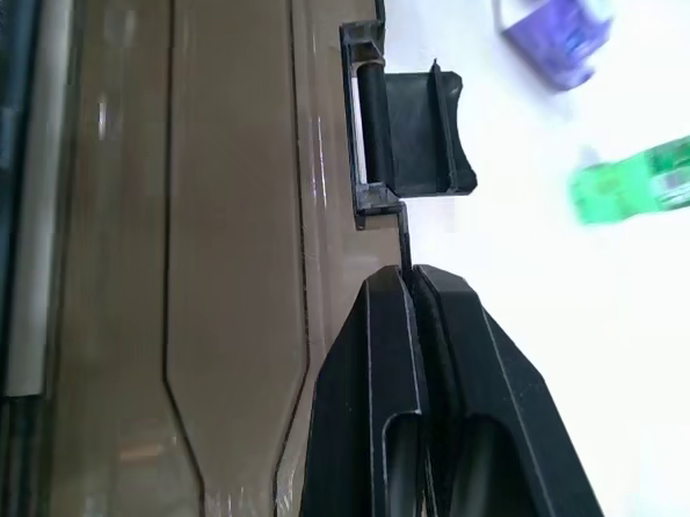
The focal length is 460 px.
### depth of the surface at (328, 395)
It's 2.5 in away.

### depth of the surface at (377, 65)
It's 4.2 in away.

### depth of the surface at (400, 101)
It's 4.2 in away.

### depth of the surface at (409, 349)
It's 2.6 in away.

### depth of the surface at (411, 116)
It's 4.2 in away.

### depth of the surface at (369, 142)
It's 4.1 in away.

